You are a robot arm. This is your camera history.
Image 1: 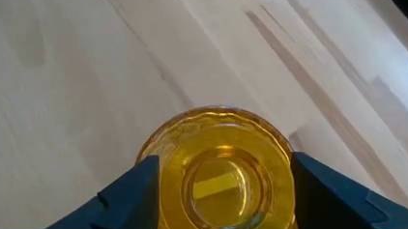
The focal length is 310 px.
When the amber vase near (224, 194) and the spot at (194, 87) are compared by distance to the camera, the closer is the amber vase near (224, 194).
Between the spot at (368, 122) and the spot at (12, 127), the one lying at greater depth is the spot at (368, 122).
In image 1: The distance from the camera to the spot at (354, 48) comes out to 30.1 centimeters.
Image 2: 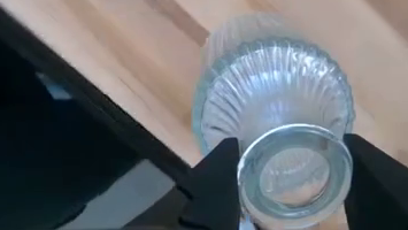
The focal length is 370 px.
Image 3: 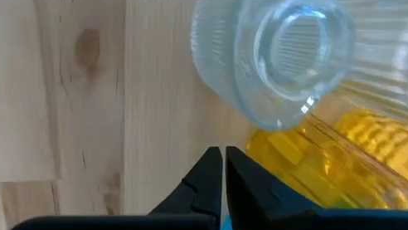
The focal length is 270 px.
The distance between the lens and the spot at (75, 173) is 21.2 centimeters.
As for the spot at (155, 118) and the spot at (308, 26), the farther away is the spot at (155, 118).
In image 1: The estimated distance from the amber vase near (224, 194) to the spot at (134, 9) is 22.2 centimeters.
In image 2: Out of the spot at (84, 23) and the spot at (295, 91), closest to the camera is the spot at (295, 91).
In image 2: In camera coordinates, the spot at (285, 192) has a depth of 10.5 centimeters.
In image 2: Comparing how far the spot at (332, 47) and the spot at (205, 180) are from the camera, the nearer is the spot at (205, 180).
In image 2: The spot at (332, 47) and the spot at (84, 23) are 17.9 centimeters apart.
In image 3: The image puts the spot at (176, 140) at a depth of 21.9 centimeters.
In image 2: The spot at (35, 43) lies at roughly 29.8 centimeters from the camera.
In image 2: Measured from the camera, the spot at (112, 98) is 30.4 centimeters away.
